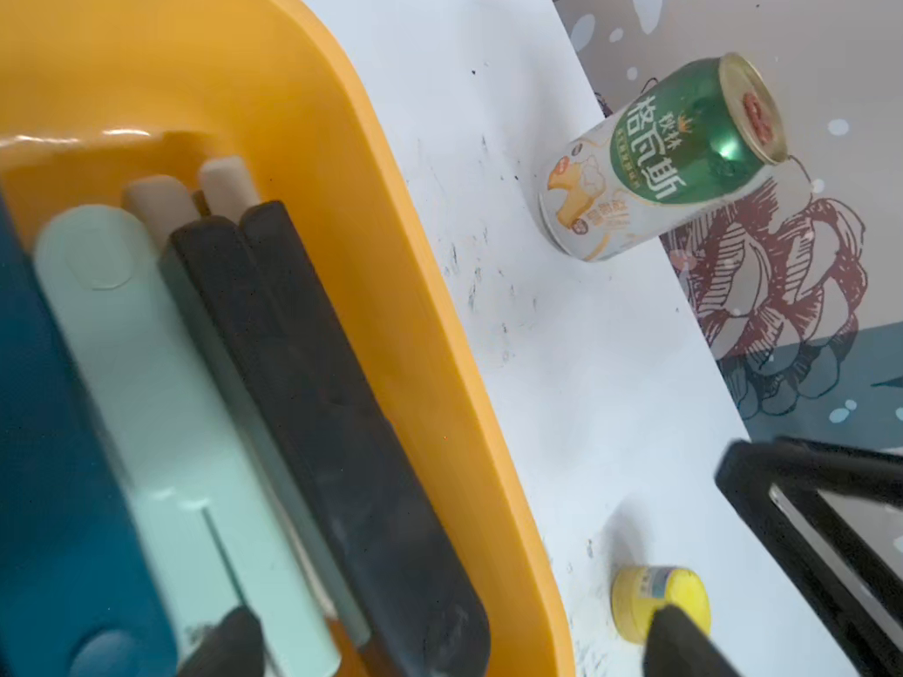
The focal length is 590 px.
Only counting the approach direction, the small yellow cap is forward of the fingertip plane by 13.1 centimeters.
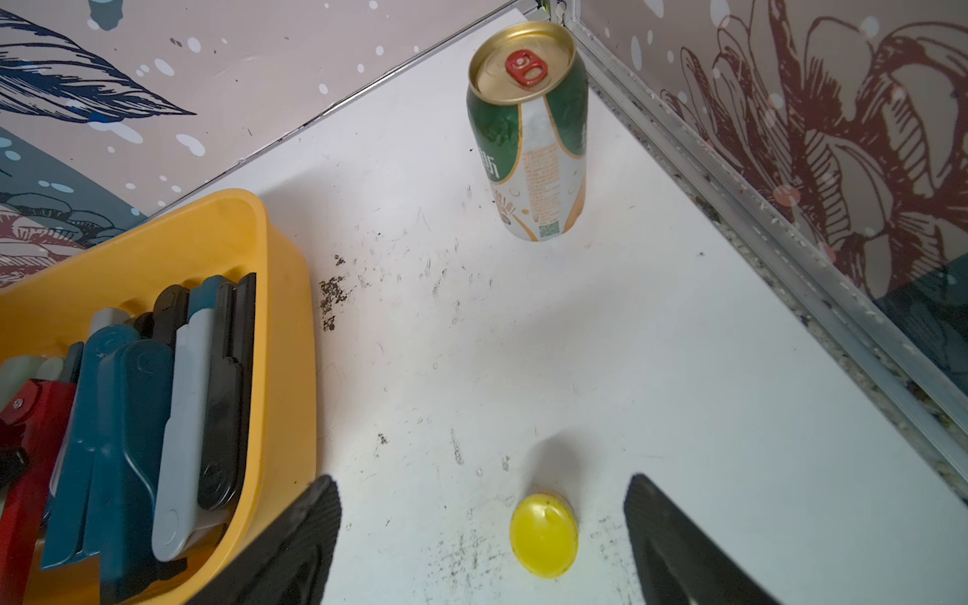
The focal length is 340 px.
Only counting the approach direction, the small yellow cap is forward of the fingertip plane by 3.7 centimeters.
